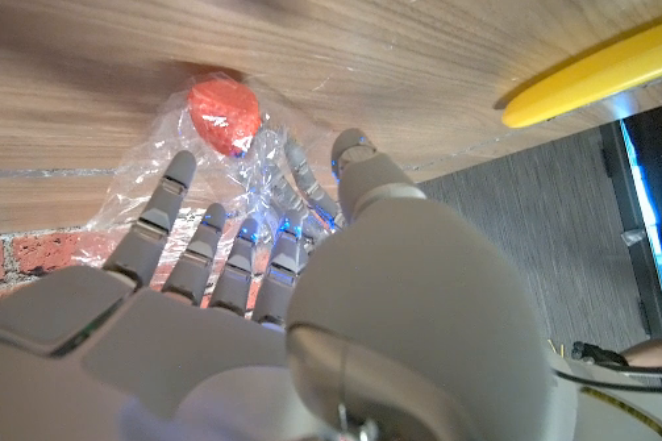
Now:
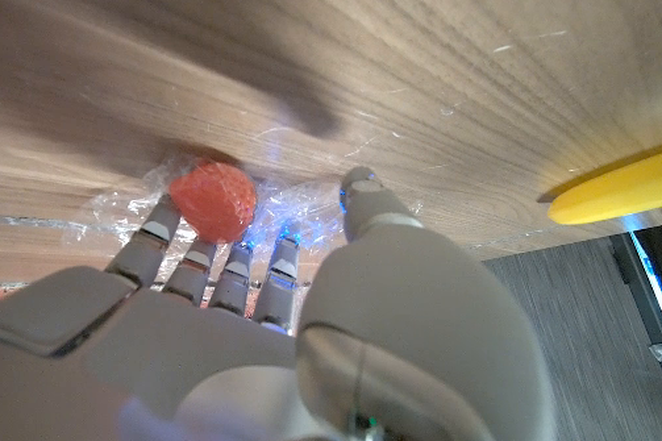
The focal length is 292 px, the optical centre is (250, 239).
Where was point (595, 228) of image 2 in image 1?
[559, 127]
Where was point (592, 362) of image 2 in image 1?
[567, 253]
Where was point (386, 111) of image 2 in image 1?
[337, 53]
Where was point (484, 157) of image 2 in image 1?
[432, 77]
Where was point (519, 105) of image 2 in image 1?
[446, 35]
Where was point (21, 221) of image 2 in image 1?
[52, 173]
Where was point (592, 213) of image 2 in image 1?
[534, 116]
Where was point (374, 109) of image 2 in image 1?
[328, 53]
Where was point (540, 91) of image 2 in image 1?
[459, 23]
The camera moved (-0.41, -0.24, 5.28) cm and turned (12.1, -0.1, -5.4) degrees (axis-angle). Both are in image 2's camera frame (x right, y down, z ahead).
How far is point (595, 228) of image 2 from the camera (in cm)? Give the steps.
In image 1: (559, 127)
Lens distortion: small, but non-square pixels can throw off triangulation
Depth by eye ≈ 42.8 cm
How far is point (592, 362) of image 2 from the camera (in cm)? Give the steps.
In image 1: (567, 253)
Lens distortion: small, but non-square pixels can throw off triangulation
Depth by eye ≈ 120.7 cm
